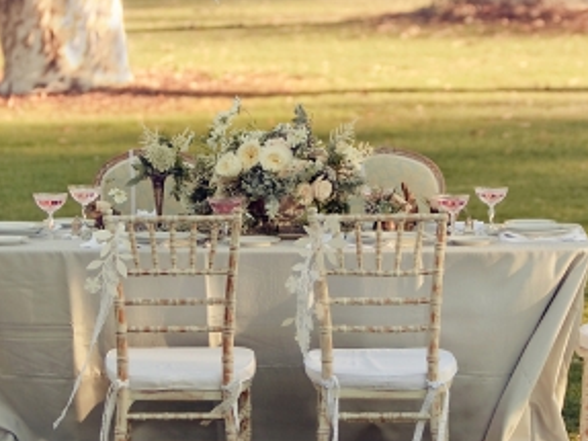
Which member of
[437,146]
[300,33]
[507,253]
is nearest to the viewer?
[507,253]

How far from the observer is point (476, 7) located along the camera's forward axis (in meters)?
34.0

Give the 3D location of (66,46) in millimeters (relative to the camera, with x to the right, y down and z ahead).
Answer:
(-2038, -1561, 25539)

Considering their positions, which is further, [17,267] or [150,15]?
[150,15]

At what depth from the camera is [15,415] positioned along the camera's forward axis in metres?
9.40

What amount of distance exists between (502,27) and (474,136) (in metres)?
9.95

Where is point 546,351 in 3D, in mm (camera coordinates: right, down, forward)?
(797, 415, 9031)

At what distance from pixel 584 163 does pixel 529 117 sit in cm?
341

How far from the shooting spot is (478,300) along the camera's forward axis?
9127mm

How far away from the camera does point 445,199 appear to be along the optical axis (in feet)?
30.6

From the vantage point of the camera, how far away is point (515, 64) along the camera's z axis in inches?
1142

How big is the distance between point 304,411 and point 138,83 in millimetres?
17376

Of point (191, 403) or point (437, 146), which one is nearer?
point (191, 403)

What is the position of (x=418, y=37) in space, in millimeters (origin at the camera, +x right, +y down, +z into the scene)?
(1396, -2037, 31855)

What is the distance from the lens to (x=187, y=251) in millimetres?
9343

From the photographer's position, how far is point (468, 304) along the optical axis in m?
9.13

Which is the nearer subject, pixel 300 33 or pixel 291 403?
pixel 291 403

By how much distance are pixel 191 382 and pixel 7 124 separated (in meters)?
15.2

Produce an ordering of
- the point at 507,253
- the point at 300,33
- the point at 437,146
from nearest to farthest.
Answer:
the point at 507,253 < the point at 437,146 < the point at 300,33

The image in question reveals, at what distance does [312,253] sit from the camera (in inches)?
335

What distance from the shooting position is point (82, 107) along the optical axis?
967 inches

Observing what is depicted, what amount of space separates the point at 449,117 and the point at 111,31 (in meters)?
3.63

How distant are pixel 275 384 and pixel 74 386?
664 mm
